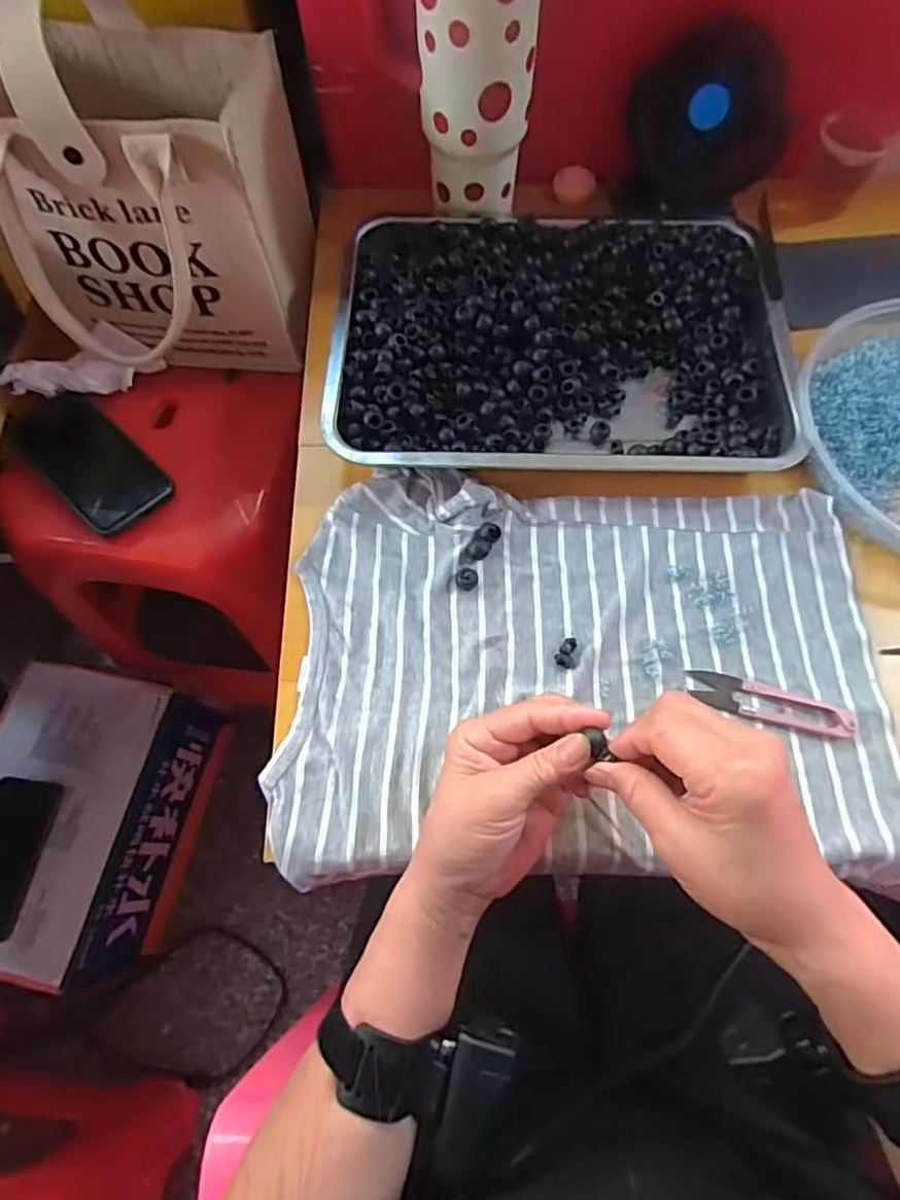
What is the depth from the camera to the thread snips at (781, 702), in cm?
40.2
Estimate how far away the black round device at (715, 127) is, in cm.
49.3
